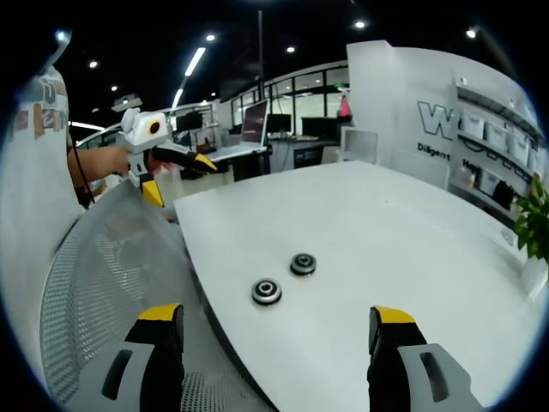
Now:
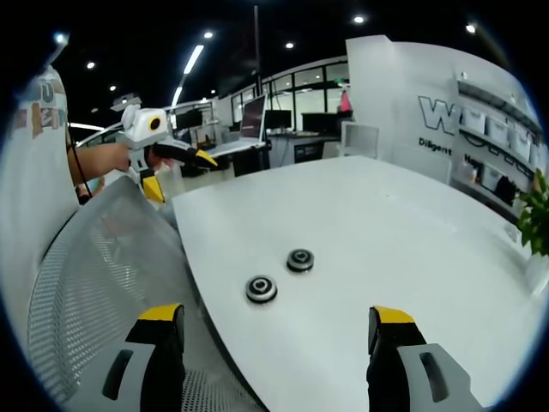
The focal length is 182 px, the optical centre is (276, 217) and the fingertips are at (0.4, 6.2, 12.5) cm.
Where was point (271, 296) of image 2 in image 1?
[276, 298]
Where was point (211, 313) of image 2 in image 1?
[218, 316]
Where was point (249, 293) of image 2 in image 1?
[255, 296]
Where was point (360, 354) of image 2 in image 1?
[360, 356]
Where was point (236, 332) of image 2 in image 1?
[242, 334]
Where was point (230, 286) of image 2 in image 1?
[235, 289]
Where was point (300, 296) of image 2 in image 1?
[304, 299]
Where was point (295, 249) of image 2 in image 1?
[298, 253]
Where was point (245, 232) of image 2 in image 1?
[248, 236]
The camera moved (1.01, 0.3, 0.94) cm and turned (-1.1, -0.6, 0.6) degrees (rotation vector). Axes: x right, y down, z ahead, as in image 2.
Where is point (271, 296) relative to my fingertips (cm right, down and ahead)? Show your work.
In image 1: (276, 298)
Lens distortion: small
Without the rotation = (276, 298) rotated by (1.1, 0.6, -0.6) degrees = (279, 294)
Parallax in x = 279 - 271 = 8 px, too small to triangulate
Estimated depth: about 22.3 cm
Right of the camera: about -0.6 cm
Down from the camera: about 10.3 cm
From the fingertips = (right, down, depth) - fingertips = (-0.6, 10.3, 22.3) - (0.4, 6.2, 12.5) = (-1.0, 4.1, 9.8) cm
Would closing now pinch that exact spot? no
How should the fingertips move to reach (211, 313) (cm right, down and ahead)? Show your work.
In image 1: (218, 316)
Lens distortion: too large to triangulate
Estimated depth: about 21.0 cm
Right of the camera: about -8.8 cm
Down from the camera: about 13.0 cm
From the fingertips = (right, down, depth) - fingertips = (-8.8, 13.0, 21.0) - (0.4, 6.2, 12.5) = (-9.2, 6.8, 8.5) cm
Would closing now pinch that exact spot? no
